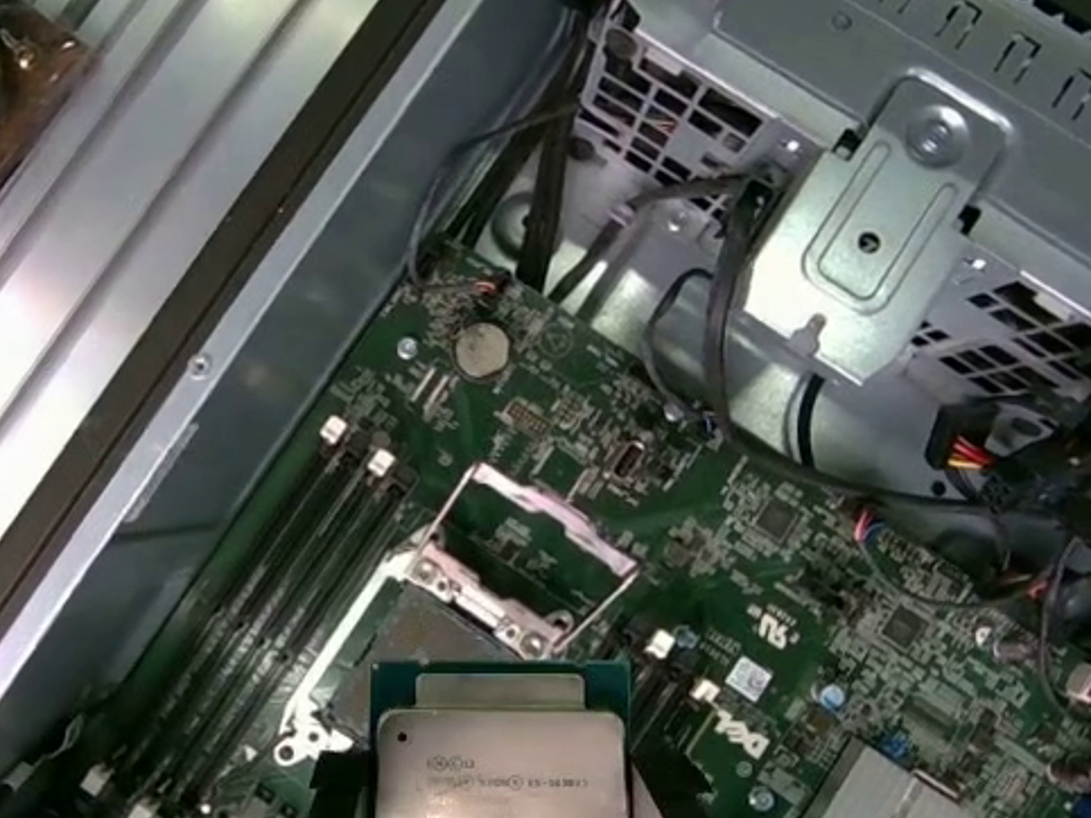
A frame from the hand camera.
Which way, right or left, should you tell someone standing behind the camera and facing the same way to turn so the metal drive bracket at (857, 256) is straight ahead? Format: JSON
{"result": "right"}
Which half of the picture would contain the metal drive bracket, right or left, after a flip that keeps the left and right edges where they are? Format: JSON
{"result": "right"}
